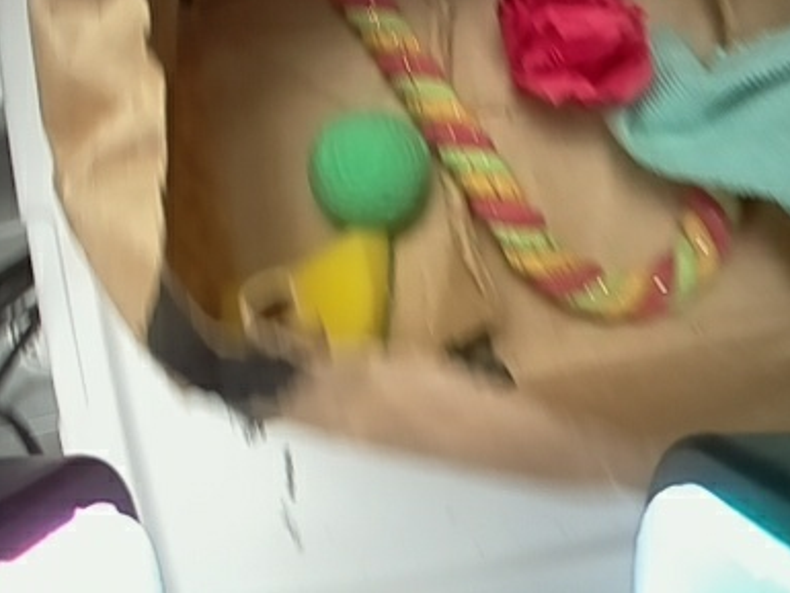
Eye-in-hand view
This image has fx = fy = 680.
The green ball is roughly 0.045 m across.
